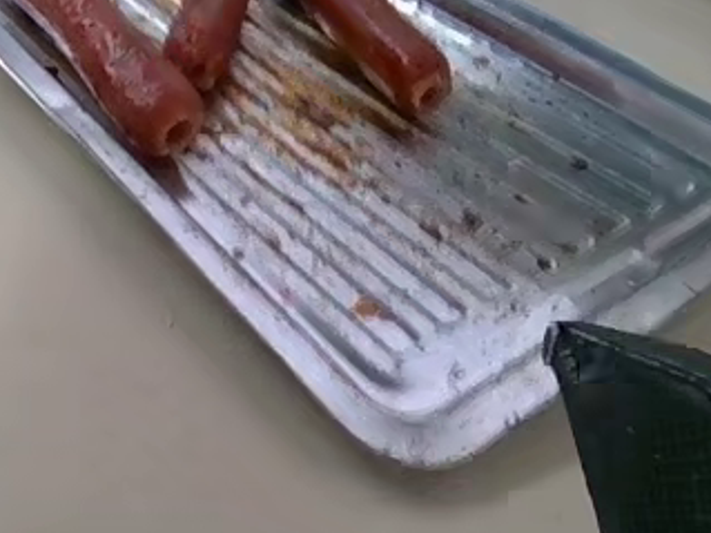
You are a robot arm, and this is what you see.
What's the spatial distance between the surface at (689, 529) and the surface at (478, 440)? A rough figure will do.
Straight line: 2 inches.
Which is at less depth: the surface at (515, 134) or the surface at (478, 440)?
That would be the surface at (478, 440).
Looking at this photo, what's the depth of the surface at (689, 529)? A rough figure will do.
3 inches or so.
camera to the surface at (384, 297) distance pls
A rough figure will do.
It's 7 inches away.
Compared with the surface at (500, 201), is the surface at (518, 333) farther from the camera? Return a boolean.
False
The surface at (384, 297) to the surface at (515, 134), how far? A rough figure will do.
Looks like 3 inches.
Depth of the surface at (284, 32) from the viewer? A rough figure will do.
It's roughly 10 inches from the lens.
If I drew a straight line from the surface at (518, 333) to the surface at (284, 32), how long would it be? A rough figure will do.
Approximately 5 inches.
